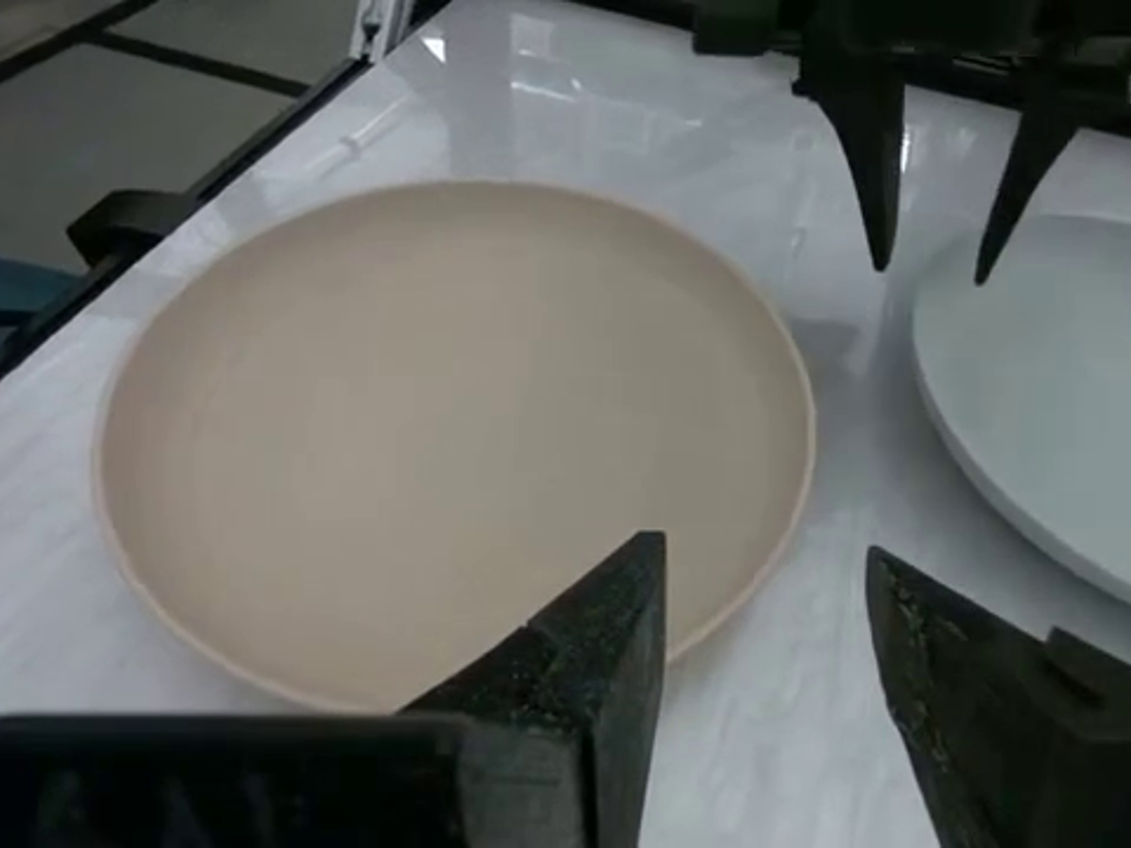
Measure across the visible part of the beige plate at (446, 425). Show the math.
Physical span ≈ 19.0 cm
Edges: (99, 502), (806, 373)
Span in the image = √((806 − 99)² + (502 − 373)²) = 719 px
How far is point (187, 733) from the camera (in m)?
0.037
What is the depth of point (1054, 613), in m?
0.227
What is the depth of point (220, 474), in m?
0.218
